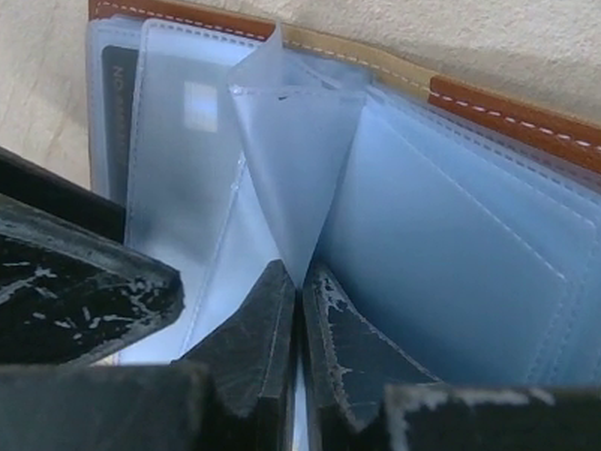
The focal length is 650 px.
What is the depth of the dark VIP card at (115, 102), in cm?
16.1
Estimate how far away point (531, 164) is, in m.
0.101
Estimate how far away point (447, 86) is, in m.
0.119
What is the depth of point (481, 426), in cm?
3.2
